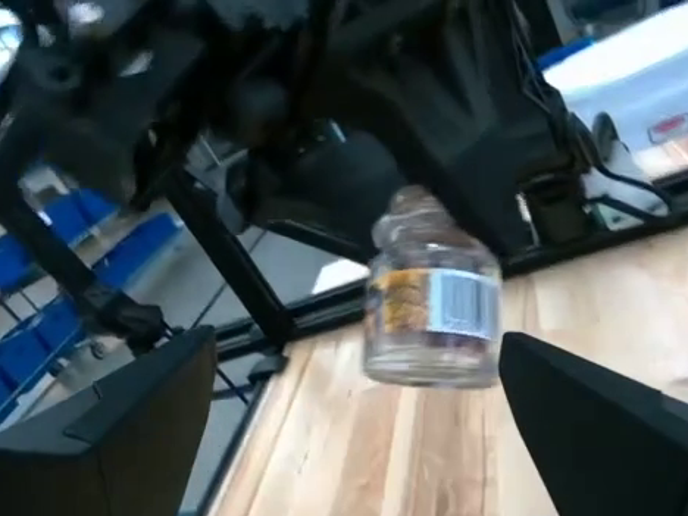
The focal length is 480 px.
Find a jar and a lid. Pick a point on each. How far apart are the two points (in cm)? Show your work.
Jar: at (434, 287), depth ~ 13.2 cm
Lid: at (653, 41), depth ~ 128.0 cm
Gap across the image ~ 108.1 cm
Depth gap = 128.0 - 13.2 = 114.8 cm
Distance = sqrt(gap across the image**2 + depth gap**2) = sqrt(108.1**2 + 114.8**2) = 157.7 cm
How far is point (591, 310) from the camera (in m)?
0.401
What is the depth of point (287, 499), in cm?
41.0
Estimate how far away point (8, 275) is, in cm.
344.9
